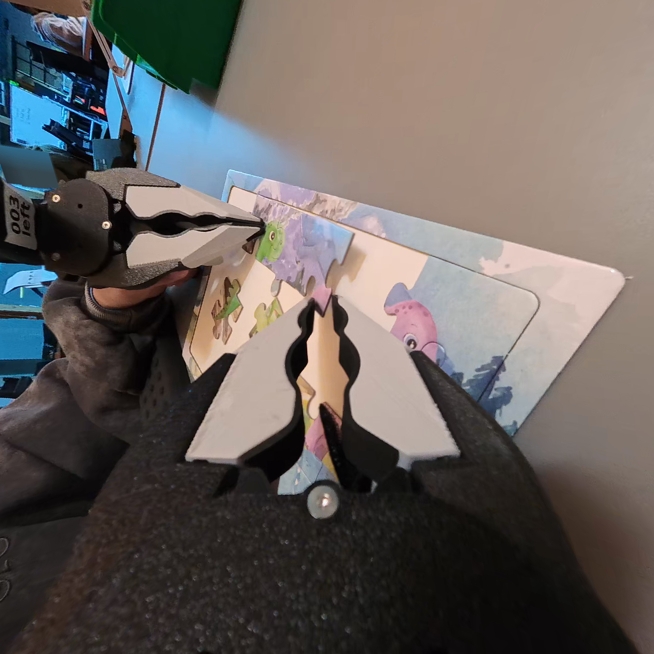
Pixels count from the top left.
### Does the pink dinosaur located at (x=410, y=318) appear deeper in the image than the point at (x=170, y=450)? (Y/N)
Y.

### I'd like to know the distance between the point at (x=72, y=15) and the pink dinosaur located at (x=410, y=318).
Between the point at (x=72, y=15) and the pink dinosaur located at (x=410, y=318), the distance is 132.2 centimeters.

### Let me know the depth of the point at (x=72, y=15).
In this image, the depth of the point at (x=72, y=15) is roughly 77.1 centimeters.

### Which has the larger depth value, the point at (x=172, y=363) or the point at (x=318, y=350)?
Looking at the point at (x=172, y=363) and the point at (x=318, y=350), the one further back is the point at (x=172, y=363).

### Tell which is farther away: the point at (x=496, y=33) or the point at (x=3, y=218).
Of the point at (x=496, y=33) and the point at (x=3, y=218), the more distant from the viewpoint is the point at (x=3, y=218).

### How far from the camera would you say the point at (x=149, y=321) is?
The distance between the lens and the point at (x=149, y=321) is 34.0 centimeters.

